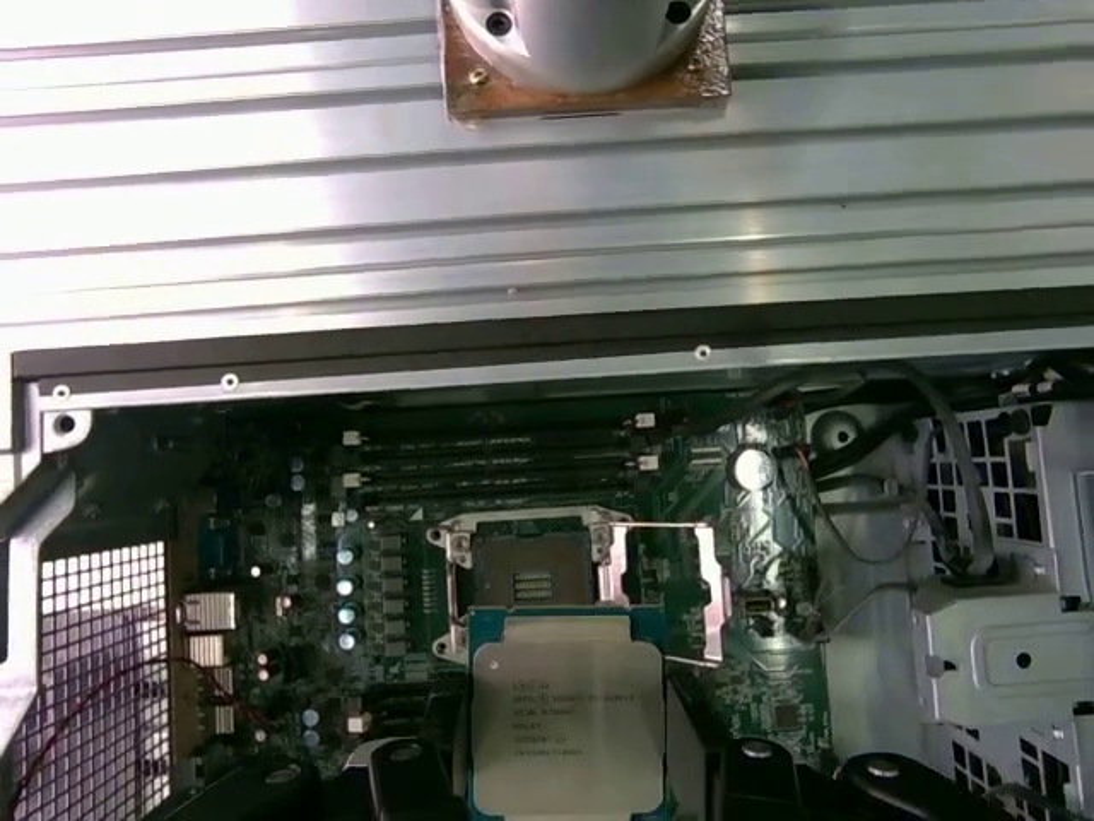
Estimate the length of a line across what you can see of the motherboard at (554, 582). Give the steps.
Physical size: about 30.6 cm
Opposite edges: (190, 587), (817, 579)
Apparent size = sqrt((817 - 190)^2 + (587 - 579)^2) = 627 px
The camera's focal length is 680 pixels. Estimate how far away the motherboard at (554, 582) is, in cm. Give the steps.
Depth = focal length * physical size / apparent size = 680 * 30.6 / 627 = 33.2 cm
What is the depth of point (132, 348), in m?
0.195
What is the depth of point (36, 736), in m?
0.225
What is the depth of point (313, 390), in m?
0.195
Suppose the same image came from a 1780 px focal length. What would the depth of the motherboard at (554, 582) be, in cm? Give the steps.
Depth = focal length * physical size / apparent size = 1780 * 30.6 / 627 = 86.9 cm
